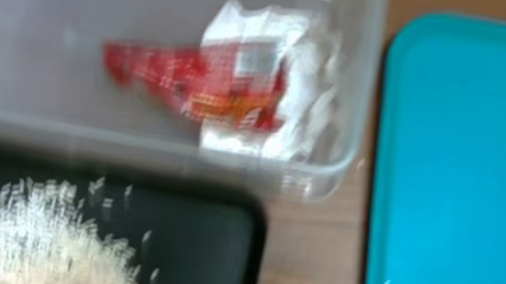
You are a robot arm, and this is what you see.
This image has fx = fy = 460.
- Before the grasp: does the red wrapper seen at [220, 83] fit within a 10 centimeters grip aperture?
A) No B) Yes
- B) Yes
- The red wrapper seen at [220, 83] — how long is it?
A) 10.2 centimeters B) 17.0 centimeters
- A) 10.2 centimeters
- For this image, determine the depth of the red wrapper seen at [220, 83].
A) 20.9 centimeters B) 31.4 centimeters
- B) 31.4 centimeters
